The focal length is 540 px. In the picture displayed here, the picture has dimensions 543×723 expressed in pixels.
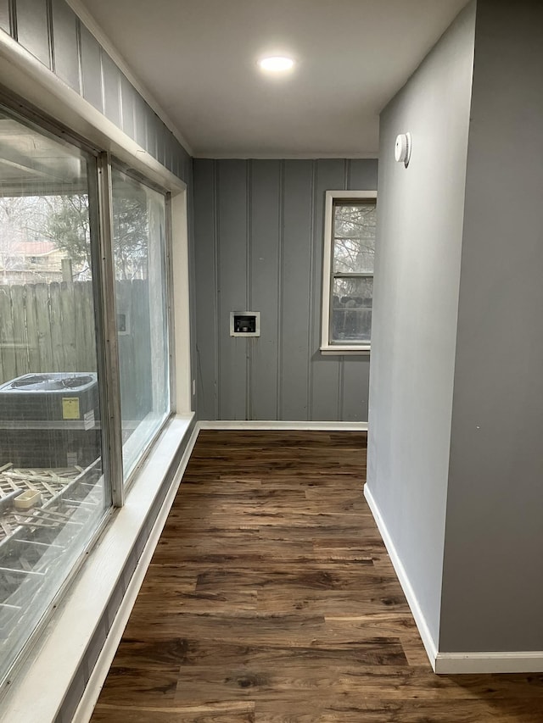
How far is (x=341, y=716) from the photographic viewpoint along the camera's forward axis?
69.2 inches

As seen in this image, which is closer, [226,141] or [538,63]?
[538,63]

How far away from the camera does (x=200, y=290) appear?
455cm

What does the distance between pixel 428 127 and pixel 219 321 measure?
2796 mm

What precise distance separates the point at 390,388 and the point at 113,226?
155 centimetres

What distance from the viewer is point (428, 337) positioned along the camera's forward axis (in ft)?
6.74

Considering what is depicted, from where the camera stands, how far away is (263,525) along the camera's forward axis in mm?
3027

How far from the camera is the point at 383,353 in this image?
287 centimetres

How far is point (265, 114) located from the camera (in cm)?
312

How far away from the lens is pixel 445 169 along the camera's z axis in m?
1.86

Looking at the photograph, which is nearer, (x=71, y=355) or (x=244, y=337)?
(x=71, y=355)

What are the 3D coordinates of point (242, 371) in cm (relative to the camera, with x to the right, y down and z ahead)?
(-26, 9, 468)

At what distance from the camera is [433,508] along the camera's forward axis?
6.54 ft

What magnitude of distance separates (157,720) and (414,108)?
2505 millimetres

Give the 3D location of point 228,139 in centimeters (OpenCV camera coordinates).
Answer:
(-30, -157, 380)

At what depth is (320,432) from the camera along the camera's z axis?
15.4 ft

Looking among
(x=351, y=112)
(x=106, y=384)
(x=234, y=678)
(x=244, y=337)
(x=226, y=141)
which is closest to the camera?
(x=234, y=678)

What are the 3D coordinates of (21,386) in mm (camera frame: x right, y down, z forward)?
(-750, 76, 1610)

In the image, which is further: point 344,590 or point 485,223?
point 344,590

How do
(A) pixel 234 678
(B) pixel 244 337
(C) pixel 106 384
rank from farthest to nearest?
(B) pixel 244 337
(C) pixel 106 384
(A) pixel 234 678

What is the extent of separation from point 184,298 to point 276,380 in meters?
1.12

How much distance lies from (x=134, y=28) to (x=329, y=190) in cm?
267

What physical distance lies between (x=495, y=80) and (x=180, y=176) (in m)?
2.52
